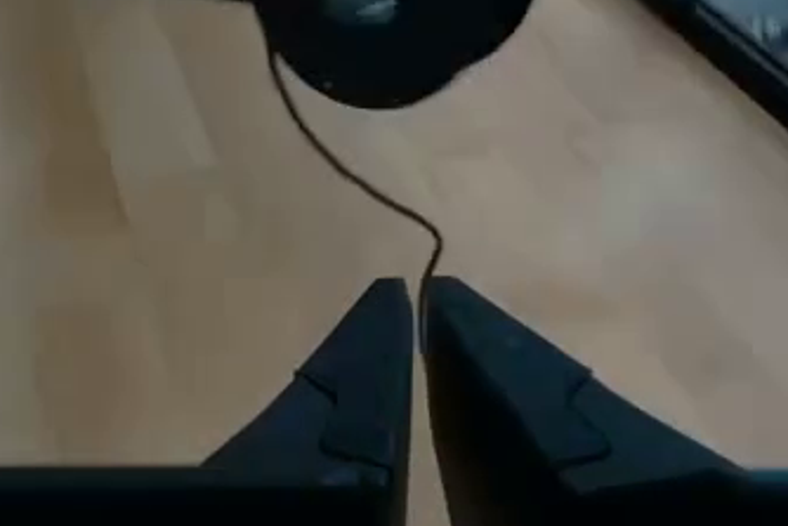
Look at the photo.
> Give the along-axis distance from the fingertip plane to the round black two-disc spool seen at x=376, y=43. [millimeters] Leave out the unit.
98
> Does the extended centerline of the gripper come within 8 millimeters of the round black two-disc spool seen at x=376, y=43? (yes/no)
No
